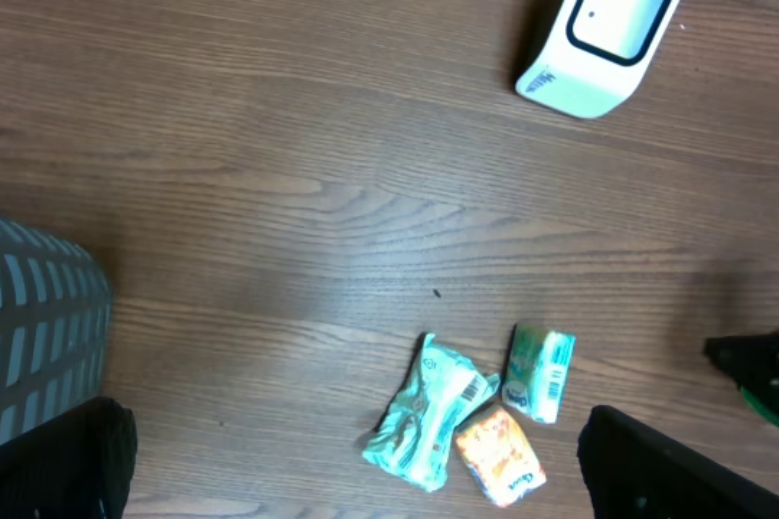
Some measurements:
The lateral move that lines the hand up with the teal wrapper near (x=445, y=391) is 7.7 centimetres right.
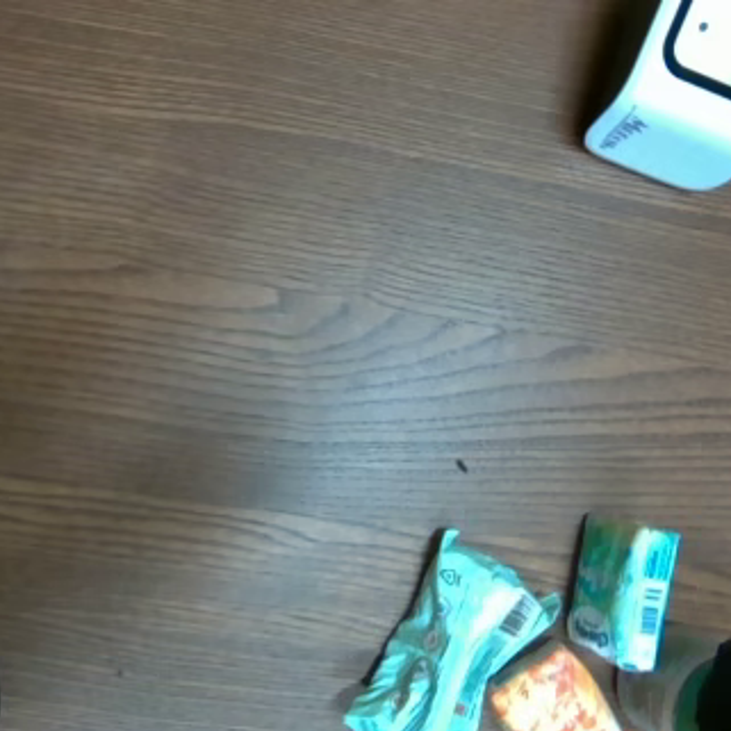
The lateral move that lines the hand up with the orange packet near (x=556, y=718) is 12.0 centimetres right.
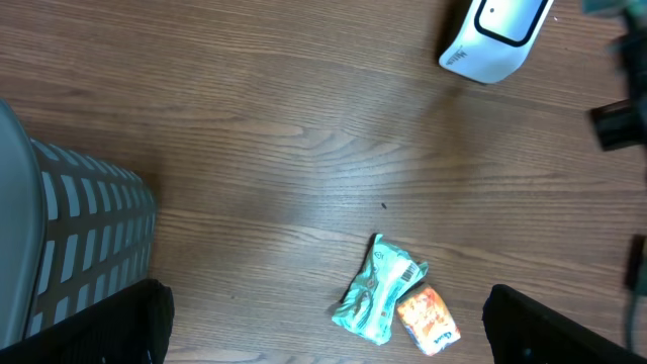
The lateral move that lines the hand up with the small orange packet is 12.0 centimetres right.
